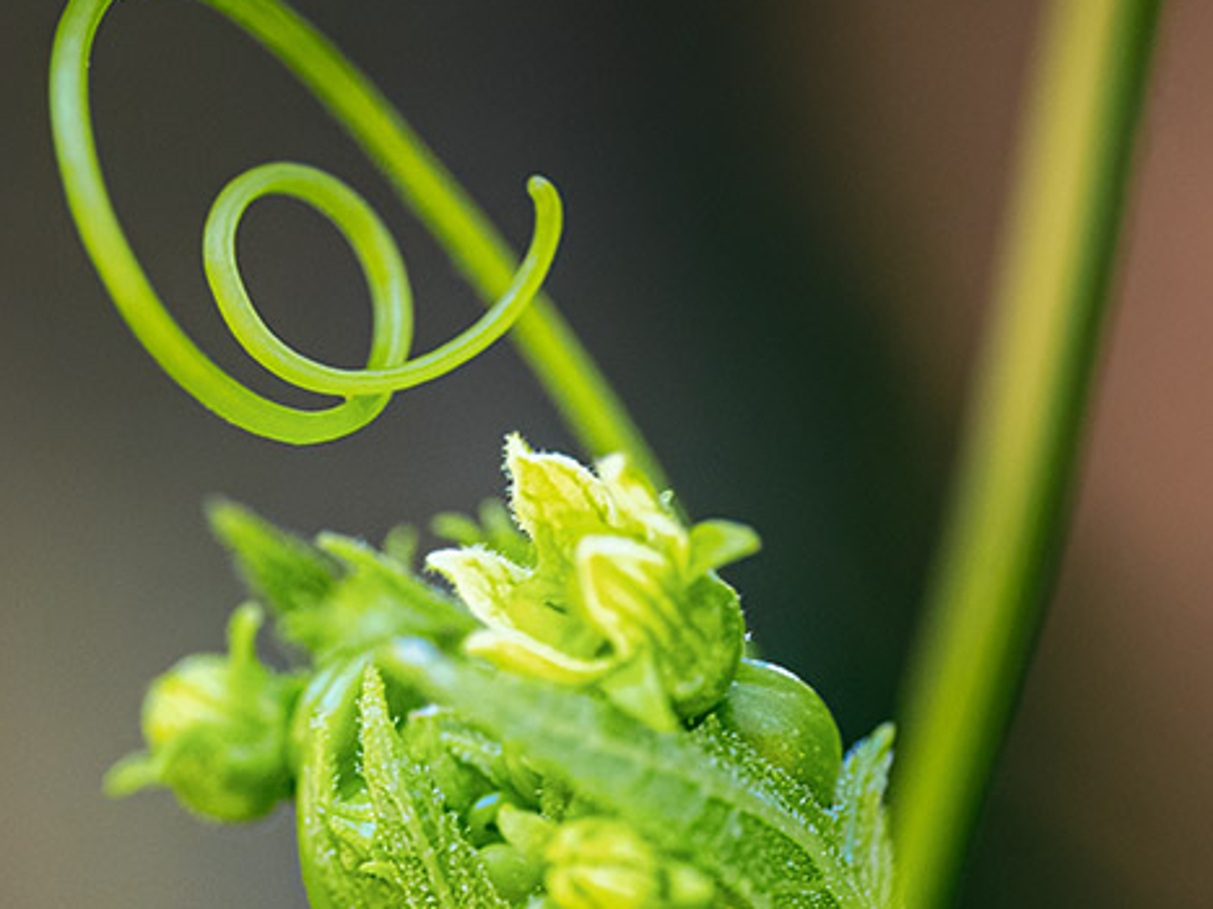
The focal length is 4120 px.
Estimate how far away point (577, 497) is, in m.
0.073
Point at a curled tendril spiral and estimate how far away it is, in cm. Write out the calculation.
Location: (333, 211)
Endpoints: (53, 37), (640, 460)
Size in the image = sqrt((640 - 53)^2 + (460 - 37)^2) = 724 px
Physical size ≈ 1.4 cm
Distance = focal length * physical size / size in the image = 4120 * 1.4 / 724 = 8.0 cm
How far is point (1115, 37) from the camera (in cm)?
8.9
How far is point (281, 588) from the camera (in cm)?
7.8
